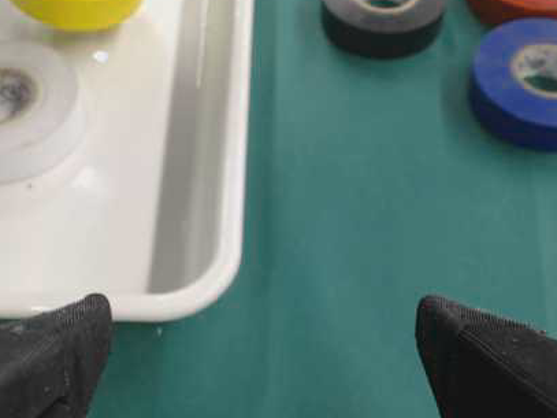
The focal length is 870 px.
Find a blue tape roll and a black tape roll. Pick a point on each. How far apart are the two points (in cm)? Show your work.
Blue tape roll: pixel (549, 84), depth ≈ 44.4 cm
Black tape roll: pixel (385, 4), depth ≈ 47.7 cm
Difference in the image plane ≈ 9.4 cm
Depth difference = 47.7 - 44.4 = 3.3 cm
Straight-line distance = sqrt(difference in the image plane^2 + depth difference^2) = sqrt(9.4^2 + 3.3^2) = 10.0 cm
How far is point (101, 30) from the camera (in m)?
0.469
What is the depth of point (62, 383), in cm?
13.8
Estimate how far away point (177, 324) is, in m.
0.373
